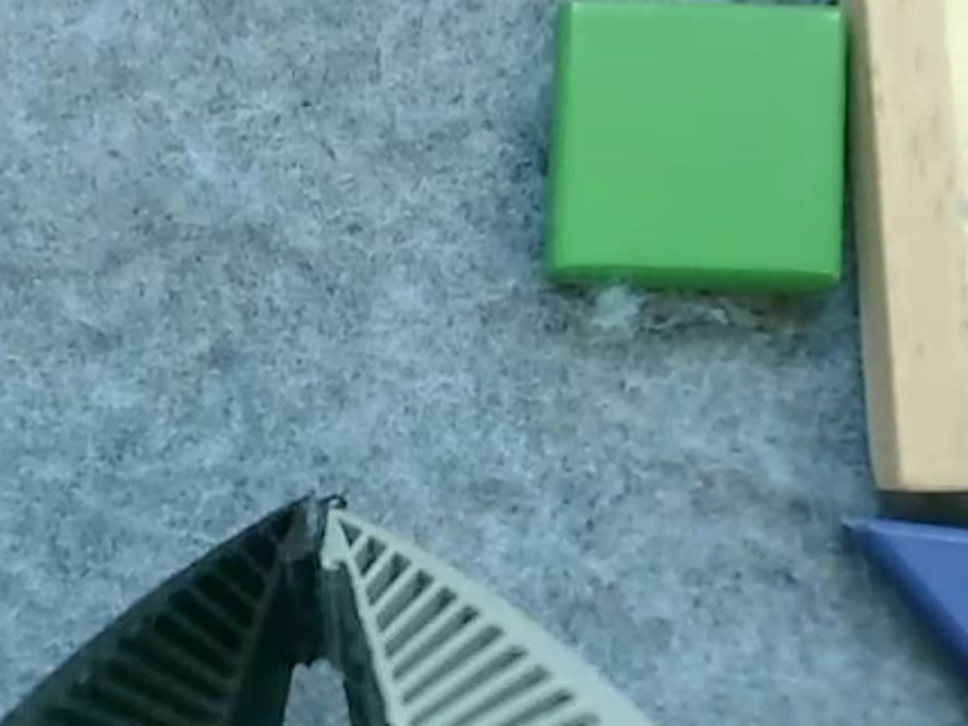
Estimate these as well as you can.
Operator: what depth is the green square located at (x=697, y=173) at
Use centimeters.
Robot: 12.3
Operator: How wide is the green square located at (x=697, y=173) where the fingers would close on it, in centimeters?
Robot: 3.4
